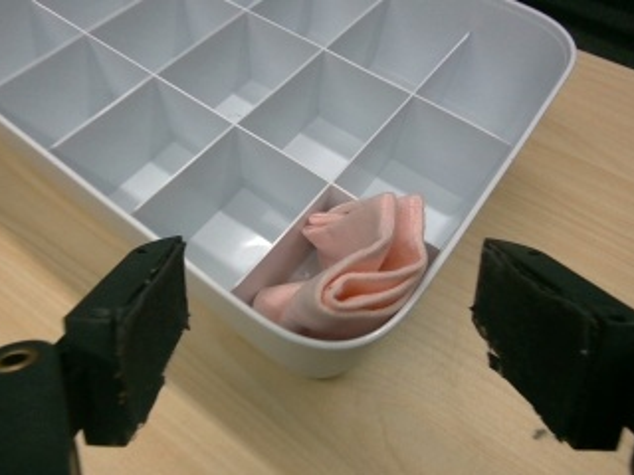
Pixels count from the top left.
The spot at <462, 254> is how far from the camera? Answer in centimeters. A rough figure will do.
Looks like 26 centimeters.
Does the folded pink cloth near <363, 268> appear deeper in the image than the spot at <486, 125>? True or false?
false
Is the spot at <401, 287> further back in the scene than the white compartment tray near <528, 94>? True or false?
false
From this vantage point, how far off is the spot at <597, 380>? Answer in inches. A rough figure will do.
I'd estimate 3 inches.
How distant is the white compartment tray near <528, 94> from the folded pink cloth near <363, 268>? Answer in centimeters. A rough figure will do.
About 19 centimeters, straight-line.
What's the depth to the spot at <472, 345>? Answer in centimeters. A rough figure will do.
Maybe 23 centimeters.
